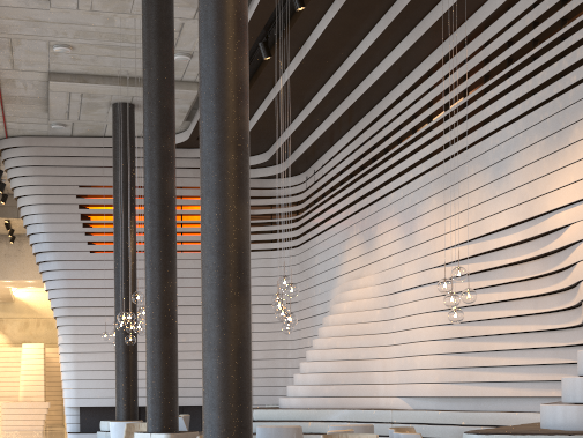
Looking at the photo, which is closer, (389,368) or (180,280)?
(389,368)

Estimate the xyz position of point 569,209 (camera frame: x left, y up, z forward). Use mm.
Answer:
(-2587, 81, 9570)

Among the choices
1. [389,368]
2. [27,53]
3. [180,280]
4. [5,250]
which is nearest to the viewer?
[389,368]

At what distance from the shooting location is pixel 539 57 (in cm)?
1063

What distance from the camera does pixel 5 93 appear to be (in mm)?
17511

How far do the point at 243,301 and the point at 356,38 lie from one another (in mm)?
7051

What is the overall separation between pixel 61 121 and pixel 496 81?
1019 cm

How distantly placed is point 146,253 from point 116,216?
17.9 ft

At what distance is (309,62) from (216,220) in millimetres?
7580

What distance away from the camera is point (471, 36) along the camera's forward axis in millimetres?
12202

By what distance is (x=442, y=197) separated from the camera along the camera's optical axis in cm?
1260

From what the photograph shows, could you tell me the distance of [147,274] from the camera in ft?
39.2

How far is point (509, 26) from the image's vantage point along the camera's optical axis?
37.1 ft

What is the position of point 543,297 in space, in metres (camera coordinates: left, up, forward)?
(-2.66, -0.82, 10.74)

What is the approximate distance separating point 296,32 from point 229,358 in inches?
299

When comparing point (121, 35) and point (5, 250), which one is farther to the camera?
point (5, 250)

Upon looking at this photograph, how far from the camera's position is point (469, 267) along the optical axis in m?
11.9

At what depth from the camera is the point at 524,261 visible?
10.9 meters

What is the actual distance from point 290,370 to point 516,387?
28.2 ft

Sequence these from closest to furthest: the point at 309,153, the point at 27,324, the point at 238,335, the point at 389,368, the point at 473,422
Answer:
the point at 238,335 < the point at 473,422 < the point at 389,368 < the point at 309,153 < the point at 27,324

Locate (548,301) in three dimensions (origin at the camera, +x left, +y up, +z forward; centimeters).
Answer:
(-269, -85, 1061)

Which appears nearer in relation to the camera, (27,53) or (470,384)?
(470,384)

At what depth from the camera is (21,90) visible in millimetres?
17391
